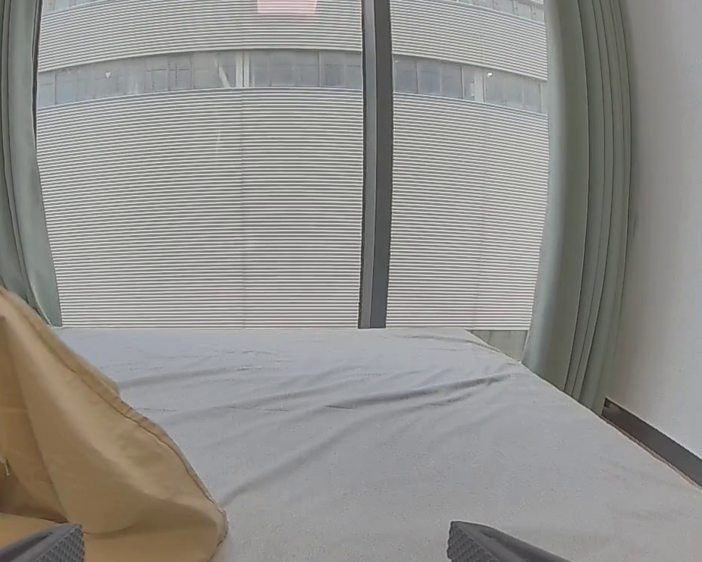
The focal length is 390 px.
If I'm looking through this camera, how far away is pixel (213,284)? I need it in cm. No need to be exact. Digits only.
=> 150
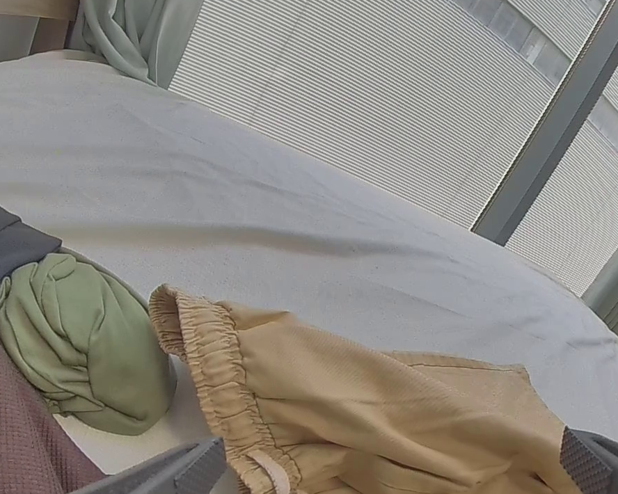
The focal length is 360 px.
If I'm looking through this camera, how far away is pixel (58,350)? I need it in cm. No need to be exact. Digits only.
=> 18
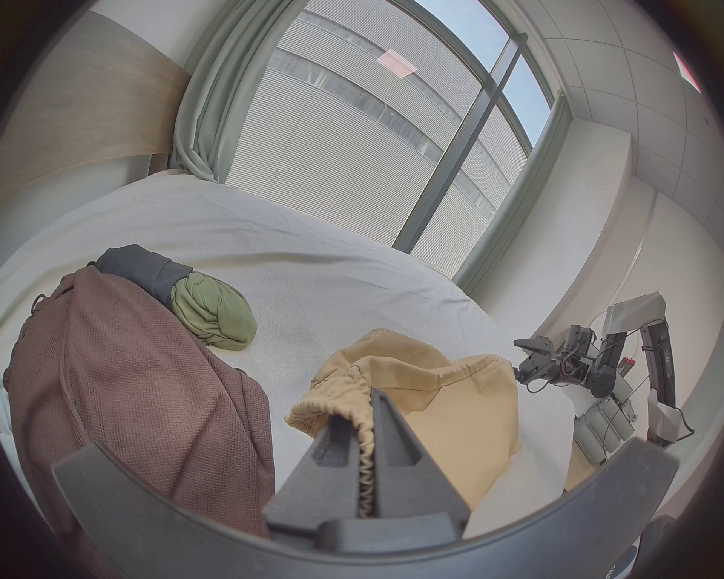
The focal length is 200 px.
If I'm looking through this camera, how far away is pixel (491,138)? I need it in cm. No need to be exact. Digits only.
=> 116
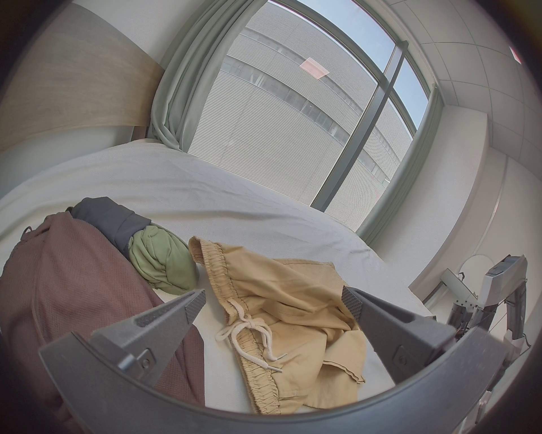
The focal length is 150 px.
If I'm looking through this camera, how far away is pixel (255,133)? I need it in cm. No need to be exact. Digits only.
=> 104
